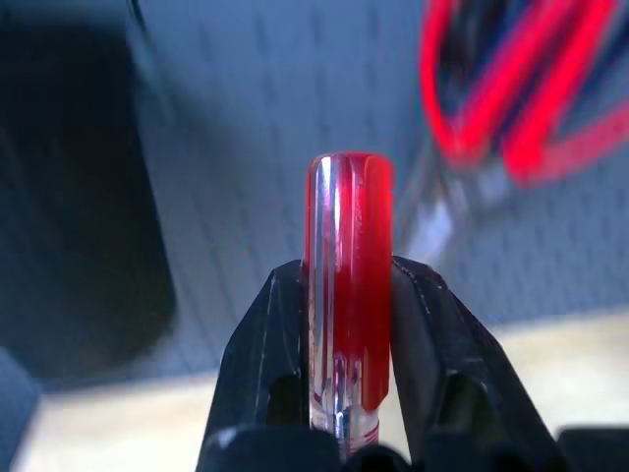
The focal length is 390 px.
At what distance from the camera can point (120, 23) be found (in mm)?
157

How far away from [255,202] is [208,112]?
56 mm

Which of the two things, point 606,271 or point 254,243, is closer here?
point 254,243

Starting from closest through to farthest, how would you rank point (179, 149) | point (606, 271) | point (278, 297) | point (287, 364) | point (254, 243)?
point (287, 364)
point (278, 297)
point (179, 149)
point (254, 243)
point (606, 271)

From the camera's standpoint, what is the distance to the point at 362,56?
17.5 cm

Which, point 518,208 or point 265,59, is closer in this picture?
point 265,59

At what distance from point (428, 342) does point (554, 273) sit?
0.898 ft

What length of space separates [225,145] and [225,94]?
0.084 feet

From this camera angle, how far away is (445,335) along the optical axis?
0.070 metres

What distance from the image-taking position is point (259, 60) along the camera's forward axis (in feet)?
0.563

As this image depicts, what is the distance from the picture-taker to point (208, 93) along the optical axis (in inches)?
7.04

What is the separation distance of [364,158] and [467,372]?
0.166ft

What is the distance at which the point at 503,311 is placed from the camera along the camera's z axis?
312 millimetres

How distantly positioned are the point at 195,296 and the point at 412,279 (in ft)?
0.686

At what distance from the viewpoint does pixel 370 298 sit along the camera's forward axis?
9.1 cm

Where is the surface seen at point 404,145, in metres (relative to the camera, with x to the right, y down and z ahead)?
(0.048, -0.050, 0.205)

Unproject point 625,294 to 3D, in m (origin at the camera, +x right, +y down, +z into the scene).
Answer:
(0.261, 0.047, 0.319)

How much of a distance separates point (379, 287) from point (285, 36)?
0.418 feet

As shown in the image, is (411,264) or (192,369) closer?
(411,264)

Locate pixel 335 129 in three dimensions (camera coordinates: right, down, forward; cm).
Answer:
(1.1, -5.5, 19.6)

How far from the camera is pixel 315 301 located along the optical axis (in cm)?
9.3

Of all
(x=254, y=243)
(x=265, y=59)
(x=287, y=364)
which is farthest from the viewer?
(x=254, y=243)

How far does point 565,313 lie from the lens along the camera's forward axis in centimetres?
32.5
